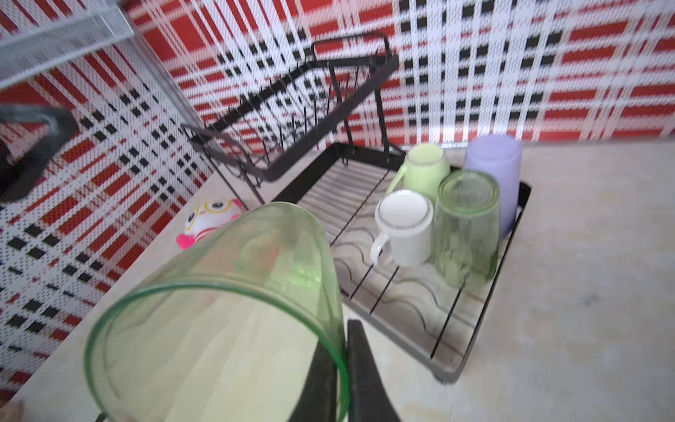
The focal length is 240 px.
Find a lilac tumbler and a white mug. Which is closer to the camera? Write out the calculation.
Lilac tumbler: at (493, 155), depth ≈ 29.8 cm
White mug: at (404, 211), depth ≈ 34.3 cm
Comparison: 29.8 < 34.3
Closer to the camera: lilac tumbler
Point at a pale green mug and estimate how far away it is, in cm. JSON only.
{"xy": [425, 167], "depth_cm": 35.9}
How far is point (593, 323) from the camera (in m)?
0.290
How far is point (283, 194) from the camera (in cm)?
52.0
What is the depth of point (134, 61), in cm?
65.2
